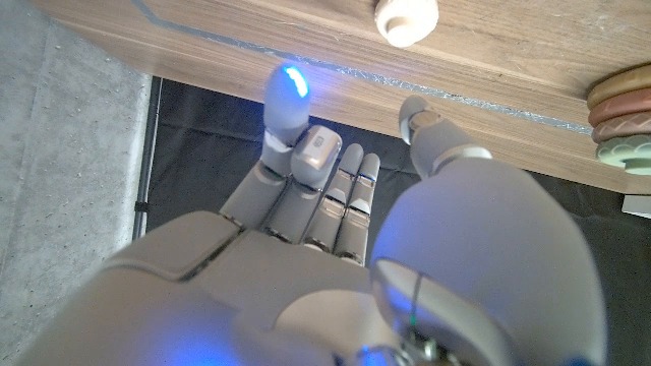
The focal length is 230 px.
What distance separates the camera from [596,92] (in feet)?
0.737

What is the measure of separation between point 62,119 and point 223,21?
0.388 meters

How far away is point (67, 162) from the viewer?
16.94 inches

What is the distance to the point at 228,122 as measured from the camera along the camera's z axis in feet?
1.929

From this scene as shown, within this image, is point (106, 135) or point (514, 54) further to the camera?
point (106, 135)

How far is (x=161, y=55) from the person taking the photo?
402 mm

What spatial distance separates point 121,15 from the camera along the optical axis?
0.997 ft

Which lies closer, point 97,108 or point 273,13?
point 273,13

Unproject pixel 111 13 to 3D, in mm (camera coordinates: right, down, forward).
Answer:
(-294, -221, 304)

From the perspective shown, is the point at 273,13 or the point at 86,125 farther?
the point at 86,125

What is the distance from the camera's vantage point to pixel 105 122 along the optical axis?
48.8 cm

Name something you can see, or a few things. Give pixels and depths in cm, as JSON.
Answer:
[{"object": "cream disc", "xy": [406, 18], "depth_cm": 17.8}]

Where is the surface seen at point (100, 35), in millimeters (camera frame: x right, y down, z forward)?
(-384, -242, 379)

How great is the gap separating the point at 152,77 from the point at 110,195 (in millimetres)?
286

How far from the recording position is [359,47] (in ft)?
0.839

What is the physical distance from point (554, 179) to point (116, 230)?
3.782 ft

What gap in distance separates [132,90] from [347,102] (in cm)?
52.1

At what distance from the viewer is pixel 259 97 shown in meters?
0.504
